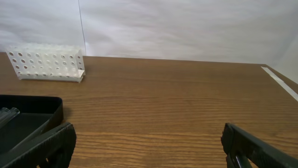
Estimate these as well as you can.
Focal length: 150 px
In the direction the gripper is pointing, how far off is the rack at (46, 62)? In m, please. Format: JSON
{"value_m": 0.297}
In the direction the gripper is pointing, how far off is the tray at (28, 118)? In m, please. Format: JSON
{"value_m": 0.137}
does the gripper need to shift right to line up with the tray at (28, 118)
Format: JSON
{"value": false}
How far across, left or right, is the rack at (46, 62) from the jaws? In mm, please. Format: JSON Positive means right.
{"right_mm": -303}
